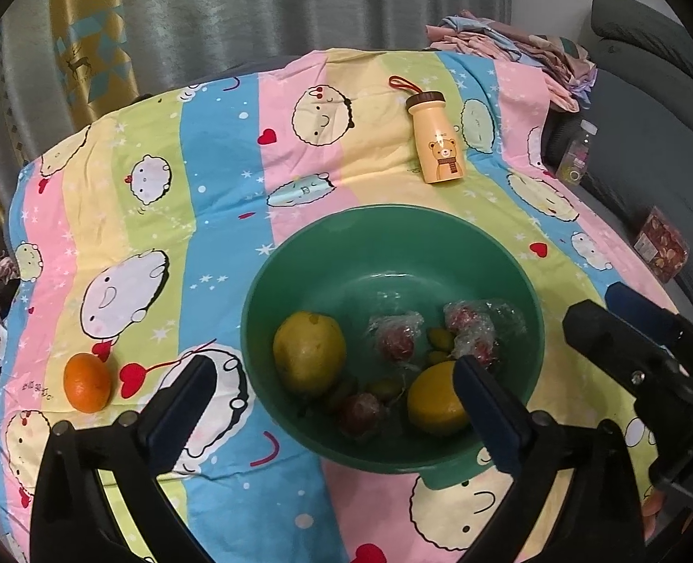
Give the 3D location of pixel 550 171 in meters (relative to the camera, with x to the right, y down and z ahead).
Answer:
(0.485, -0.256, 0.507)

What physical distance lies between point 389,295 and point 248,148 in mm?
286

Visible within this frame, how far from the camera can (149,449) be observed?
5.3cm

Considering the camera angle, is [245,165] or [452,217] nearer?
[452,217]

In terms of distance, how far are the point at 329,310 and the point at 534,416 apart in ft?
0.682

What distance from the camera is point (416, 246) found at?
25.9 centimetres

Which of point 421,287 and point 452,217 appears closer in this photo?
point 452,217

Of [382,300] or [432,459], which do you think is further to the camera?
[382,300]

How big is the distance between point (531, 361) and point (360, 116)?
15.39 inches

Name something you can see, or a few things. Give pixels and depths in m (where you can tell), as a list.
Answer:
- green bowl [383, 215]: 0.246 m
- yellow-green pear [309, 352]: 0.191 m
- dark round fruit [360, 412]: 0.179 m
- yellow citrus fruit [435, 405]: 0.164 m
- striped cartoon cloth [161, 196]: 0.355 m
- patterned box [662, 247]

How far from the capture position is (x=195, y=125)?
0.326 metres

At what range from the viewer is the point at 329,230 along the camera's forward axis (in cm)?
24.1

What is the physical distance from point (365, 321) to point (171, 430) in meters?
0.203

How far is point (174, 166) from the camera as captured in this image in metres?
0.340

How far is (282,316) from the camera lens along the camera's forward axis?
222 mm

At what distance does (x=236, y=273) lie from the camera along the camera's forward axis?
0.308 meters

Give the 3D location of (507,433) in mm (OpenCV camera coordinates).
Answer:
(47, 44, 64)

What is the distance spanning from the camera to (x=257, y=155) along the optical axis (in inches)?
14.43
